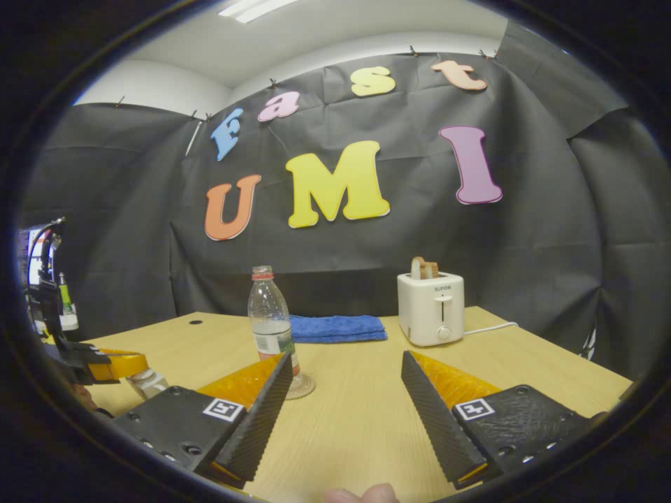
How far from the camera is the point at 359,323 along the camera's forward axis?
0.537m

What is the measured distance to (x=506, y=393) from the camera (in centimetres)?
5.4

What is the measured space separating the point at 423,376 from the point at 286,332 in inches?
8.39

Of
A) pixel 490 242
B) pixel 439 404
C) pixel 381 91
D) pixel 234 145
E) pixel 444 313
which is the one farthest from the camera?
pixel 234 145

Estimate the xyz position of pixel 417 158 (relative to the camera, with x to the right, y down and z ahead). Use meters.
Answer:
(0.245, -0.323, 0.598)

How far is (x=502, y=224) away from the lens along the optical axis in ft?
1.583

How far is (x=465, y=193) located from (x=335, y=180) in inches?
15.92

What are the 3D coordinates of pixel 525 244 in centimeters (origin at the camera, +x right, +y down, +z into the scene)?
(51.7, -2.7, 44.8)

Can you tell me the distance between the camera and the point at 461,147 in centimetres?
52.8

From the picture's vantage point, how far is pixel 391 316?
629 millimetres

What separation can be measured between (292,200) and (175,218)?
0.816 meters

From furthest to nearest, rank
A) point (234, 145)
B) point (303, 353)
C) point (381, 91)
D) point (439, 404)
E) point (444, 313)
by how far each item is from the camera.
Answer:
point (234, 145)
point (381, 91)
point (303, 353)
point (444, 313)
point (439, 404)

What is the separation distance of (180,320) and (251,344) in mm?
471

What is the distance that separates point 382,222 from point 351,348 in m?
0.390

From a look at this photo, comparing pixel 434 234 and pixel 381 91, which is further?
pixel 381 91

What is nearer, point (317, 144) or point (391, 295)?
point (391, 295)

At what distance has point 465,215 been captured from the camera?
52.9 cm

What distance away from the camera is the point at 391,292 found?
0.618 metres

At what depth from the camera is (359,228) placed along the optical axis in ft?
2.123

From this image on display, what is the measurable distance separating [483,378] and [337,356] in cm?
27.8

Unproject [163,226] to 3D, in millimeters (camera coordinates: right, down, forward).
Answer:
(-975, -165, 981)

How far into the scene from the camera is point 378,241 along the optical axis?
624 mm

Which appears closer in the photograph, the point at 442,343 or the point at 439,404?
the point at 439,404
